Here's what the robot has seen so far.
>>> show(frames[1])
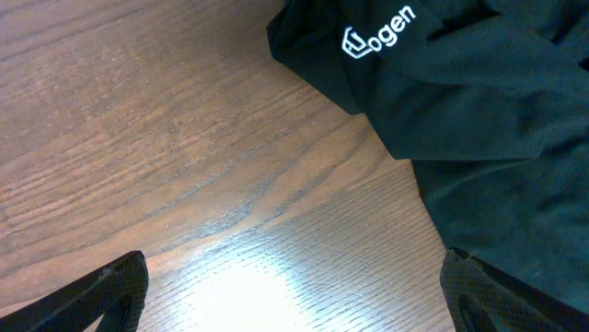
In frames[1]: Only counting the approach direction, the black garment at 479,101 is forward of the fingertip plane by 136 millimeters.
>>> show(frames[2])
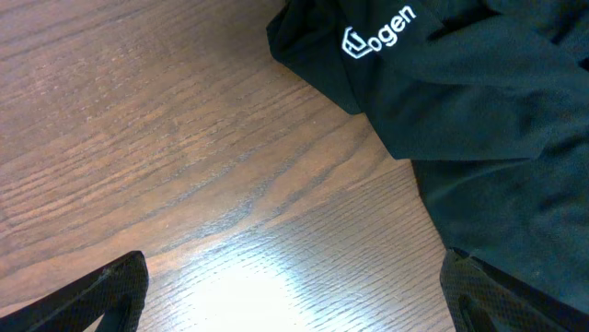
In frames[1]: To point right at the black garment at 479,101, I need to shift 130 millimeters to the right and 25 millimeters up.
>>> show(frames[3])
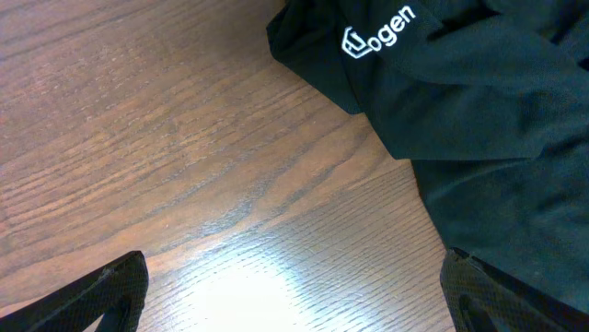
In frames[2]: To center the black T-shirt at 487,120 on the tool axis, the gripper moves 137 millimeters to the right and 13 millimeters up.
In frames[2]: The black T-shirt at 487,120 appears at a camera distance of 208 millimeters.
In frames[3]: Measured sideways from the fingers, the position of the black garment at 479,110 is 131 millimeters to the right.
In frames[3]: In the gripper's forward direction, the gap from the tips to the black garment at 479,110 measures 134 millimeters.
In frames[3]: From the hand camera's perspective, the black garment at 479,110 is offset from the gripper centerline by 20 millimeters up.
